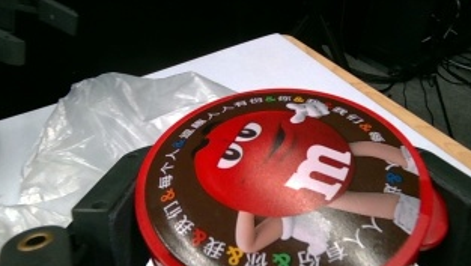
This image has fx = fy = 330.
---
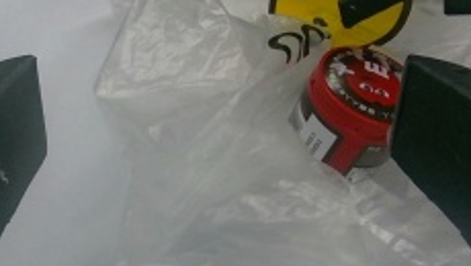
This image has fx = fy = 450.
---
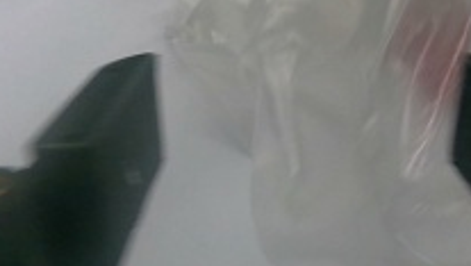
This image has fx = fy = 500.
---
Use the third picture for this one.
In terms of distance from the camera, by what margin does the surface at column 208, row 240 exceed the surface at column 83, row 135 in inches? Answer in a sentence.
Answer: The depth offset of the surface at column 208, row 240 relative to the surface at column 83, row 135 is 5.5 inches.
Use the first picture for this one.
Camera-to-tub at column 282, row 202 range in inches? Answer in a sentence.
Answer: Along the camera's viewing axis, the tub at column 282, row 202 is 2.7 inches out.
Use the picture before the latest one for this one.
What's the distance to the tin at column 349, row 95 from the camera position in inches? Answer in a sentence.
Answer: The tin at column 349, row 95 is at a depth of 9.8 inches.
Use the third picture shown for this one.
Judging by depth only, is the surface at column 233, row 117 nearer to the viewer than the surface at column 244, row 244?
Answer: no
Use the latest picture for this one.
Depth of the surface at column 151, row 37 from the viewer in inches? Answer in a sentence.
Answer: Measured from the camera, the surface at column 151, row 37 is 11.2 inches away.
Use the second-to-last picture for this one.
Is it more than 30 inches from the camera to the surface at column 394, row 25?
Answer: no
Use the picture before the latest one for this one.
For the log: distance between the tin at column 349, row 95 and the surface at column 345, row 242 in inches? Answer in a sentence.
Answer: The actual distance between the tin at column 349, row 95 and the surface at column 345, row 242 is close to 3.6 inches.
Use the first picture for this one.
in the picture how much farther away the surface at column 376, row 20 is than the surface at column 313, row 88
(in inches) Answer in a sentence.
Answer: From the viewpoint, the surface at column 376, row 20 is farther than the surface at column 313, row 88 by approximately 39.7 inches.
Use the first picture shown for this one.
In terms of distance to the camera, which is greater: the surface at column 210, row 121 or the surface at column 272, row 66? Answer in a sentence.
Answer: As for the surface at column 210, row 121 and the surface at column 272, row 66, the farther away is the surface at column 272, row 66.
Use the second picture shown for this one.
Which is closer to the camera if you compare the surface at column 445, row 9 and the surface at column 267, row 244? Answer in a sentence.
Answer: Between the surface at column 445, row 9 and the surface at column 267, row 244, the one that comes first in depth is the surface at column 267, row 244.
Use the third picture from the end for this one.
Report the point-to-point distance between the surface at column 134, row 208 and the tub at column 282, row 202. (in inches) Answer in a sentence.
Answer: The distance separating the surface at column 134, row 208 and the tub at column 282, row 202 is roughly 1.3 inches.
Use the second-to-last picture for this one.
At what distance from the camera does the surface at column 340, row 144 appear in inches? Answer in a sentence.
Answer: The distance from the camera to the surface at column 340, row 144 comes out to 10.0 inches.
